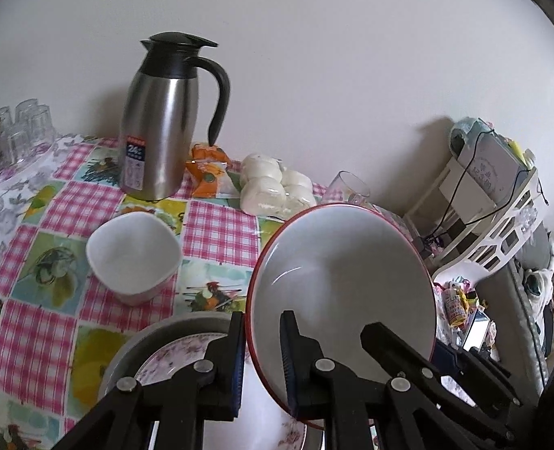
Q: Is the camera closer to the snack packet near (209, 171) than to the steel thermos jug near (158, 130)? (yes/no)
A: no
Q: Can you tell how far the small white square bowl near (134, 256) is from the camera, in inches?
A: 12.1
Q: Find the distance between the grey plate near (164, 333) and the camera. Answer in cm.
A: 20.3
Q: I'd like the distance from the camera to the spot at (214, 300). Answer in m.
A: 0.318
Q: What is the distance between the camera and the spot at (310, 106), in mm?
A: 525
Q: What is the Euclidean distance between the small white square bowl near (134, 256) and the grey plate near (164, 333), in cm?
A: 15.3
